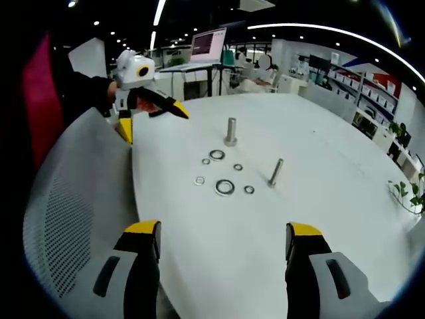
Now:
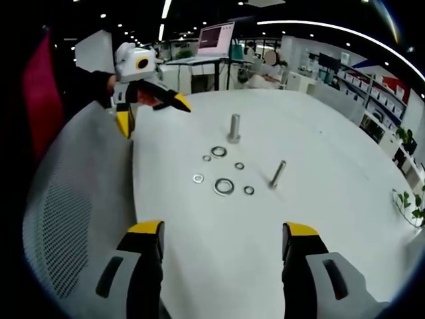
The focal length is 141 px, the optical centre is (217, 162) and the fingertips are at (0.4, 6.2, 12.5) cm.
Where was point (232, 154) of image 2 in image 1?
[230, 156]
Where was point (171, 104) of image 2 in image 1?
[169, 110]
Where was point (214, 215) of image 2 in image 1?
[216, 215]
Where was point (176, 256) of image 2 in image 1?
[176, 257]
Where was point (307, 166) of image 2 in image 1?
[304, 164]
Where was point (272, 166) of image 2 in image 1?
[270, 165]
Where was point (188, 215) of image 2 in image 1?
[191, 216]
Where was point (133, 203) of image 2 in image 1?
[136, 208]
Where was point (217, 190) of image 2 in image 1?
[218, 190]
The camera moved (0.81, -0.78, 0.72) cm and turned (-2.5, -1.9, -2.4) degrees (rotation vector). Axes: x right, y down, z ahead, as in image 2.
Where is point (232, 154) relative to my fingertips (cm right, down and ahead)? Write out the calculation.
In image 1: (230, 156)
Lens distortion: small
Corrected for the turn = (230, 156) rotated by (2.5, 1.9, 2.4) degrees = (235, 150)
Parallax in y = 150 - 154 = -4 px, too small to triangulate
Depth by eye ≈ 30.1 cm
Right of the camera = (x - centre x) · depth / focal length = (232 - 217) · 30.1 / 141 = 3.2 cm
Down from the camera = (y - centre y) · depth / focal length = (154 - 162) · 30.1 / 141 = -1.7 cm
From the fingertips = (right, down, depth) - fingertips = (3.2, -1.7, 30.1) - (0.4, 6.2, 12.5) = (2.8, -7.9, 17.6) cm
Between the fingers? no
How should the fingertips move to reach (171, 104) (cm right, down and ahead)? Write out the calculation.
In image 1: (169, 110)
Lens distortion: small
Corrected for the turn = (169, 110) rotated by (2.5, 1.9, 2.4) degrees = (176, 102)
Parallax in x = 176 - 171 = 5 px, too small to triangulate
Depth by eye ≈ 27.1 cm
Right of the camera ≈ -9.7 cm
Down from the camera ≈ -12.5 cm
From the fingertips = (right, down, depth) - fingertips = (-9.7, -12.5, 27.1) - (0.4, 6.2, 12.5) = (-10.1, -18.7, 14.6) cm
Between the fingers? no
